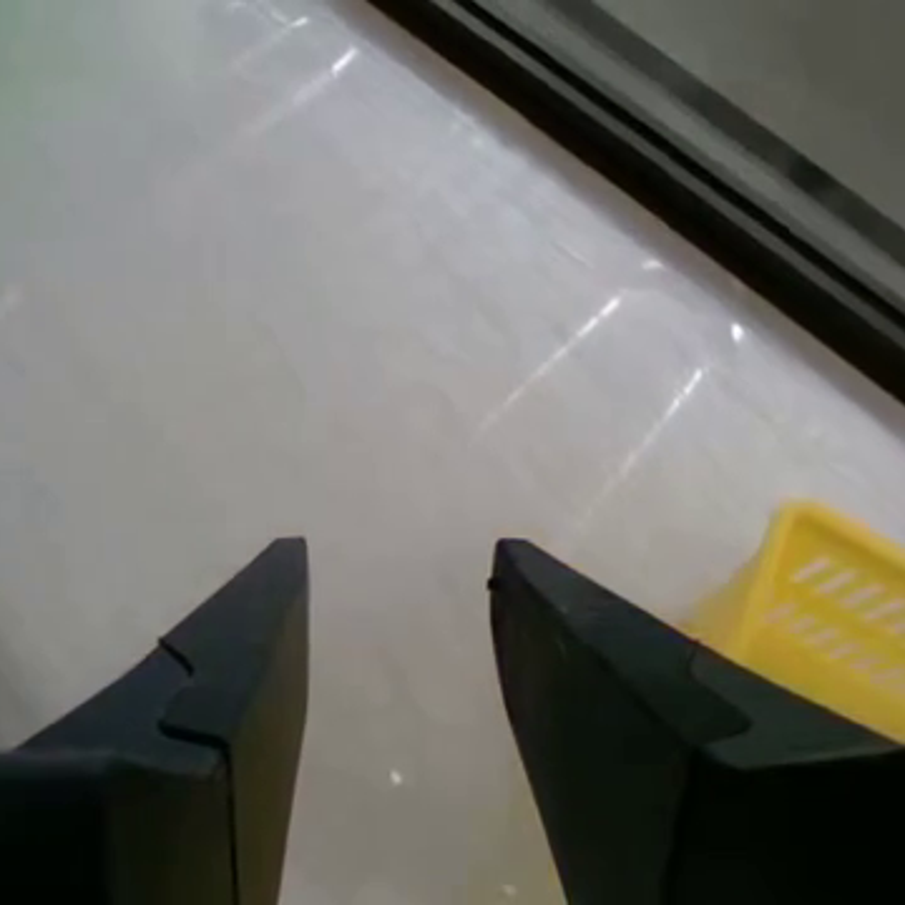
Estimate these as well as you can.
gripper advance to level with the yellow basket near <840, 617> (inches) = 3.8
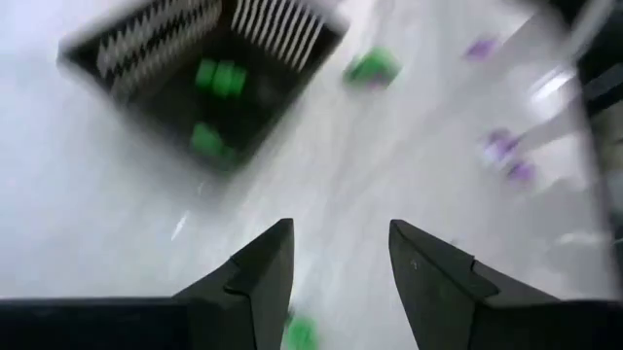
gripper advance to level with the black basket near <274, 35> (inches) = 7.6
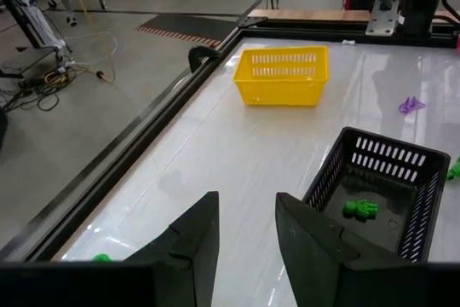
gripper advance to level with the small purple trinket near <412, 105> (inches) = 13.0
